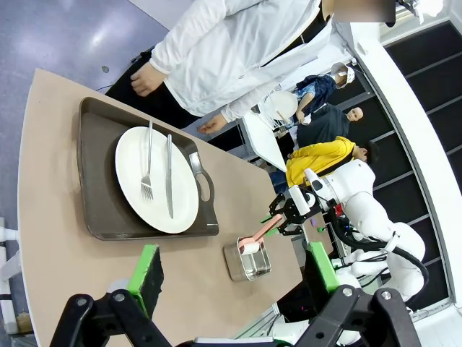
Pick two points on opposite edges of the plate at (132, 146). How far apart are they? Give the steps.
Actual span ≈ 25.1 cm
Edge pixels: (131, 128), (182, 231)
Apparent span = sqrt((182 - 131)^2 + (231 - 128)^2) = 115 px
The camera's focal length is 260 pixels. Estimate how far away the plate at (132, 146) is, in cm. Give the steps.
Depth = focal length * actual span / apparent span = 260 * 25.1 / 115 = 56.7 cm
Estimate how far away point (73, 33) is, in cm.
155.5
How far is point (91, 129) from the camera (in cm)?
46.3
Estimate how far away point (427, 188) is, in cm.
298.0
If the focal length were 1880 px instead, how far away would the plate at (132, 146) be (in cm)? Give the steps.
Depth = focal length * actual span / apparent span = 1880 * 25.1 / 115 = 410.3 cm
